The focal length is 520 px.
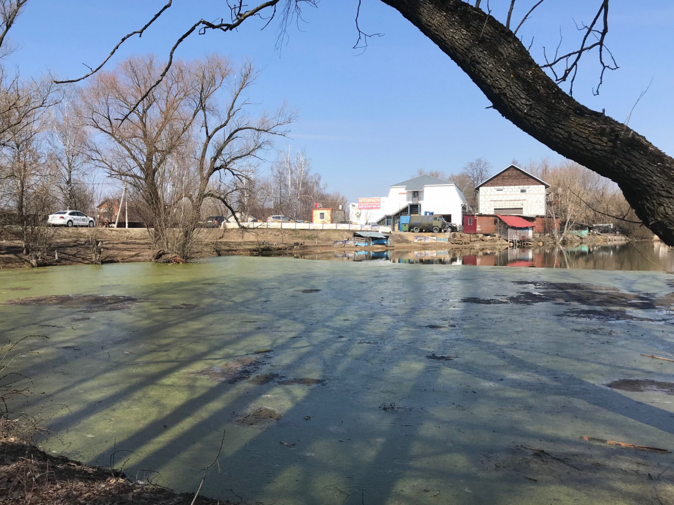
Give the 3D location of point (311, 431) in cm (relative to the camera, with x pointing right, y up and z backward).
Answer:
(-19, -137, -396)

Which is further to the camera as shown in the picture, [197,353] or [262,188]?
[262,188]

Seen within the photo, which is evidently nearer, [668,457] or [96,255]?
[668,457]

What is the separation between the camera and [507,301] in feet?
34.0

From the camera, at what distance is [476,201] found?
5307 centimetres

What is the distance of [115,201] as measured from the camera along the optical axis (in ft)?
160

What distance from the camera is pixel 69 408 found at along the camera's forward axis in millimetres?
4377

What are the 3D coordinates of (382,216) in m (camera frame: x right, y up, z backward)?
(5.07, 4.08, -58.45)

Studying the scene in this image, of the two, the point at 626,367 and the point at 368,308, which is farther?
the point at 368,308

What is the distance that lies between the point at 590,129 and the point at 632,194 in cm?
30

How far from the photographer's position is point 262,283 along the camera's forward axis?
531 inches

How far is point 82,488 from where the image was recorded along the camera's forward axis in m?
2.57

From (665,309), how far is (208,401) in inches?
339

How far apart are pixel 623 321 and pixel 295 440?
260 inches

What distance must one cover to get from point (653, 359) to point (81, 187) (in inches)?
1825

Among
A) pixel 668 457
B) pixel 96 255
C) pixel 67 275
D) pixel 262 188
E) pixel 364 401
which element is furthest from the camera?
pixel 262 188

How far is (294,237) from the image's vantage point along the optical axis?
37.9m

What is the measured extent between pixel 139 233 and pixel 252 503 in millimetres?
24902

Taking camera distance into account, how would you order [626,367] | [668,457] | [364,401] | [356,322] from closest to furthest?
[668,457] → [364,401] → [626,367] → [356,322]

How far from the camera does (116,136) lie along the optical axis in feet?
72.4

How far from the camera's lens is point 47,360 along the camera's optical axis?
5.83 m

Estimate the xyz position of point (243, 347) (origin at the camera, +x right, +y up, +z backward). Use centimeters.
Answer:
(-119, -121, -662)

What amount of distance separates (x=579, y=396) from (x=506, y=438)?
1352 mm
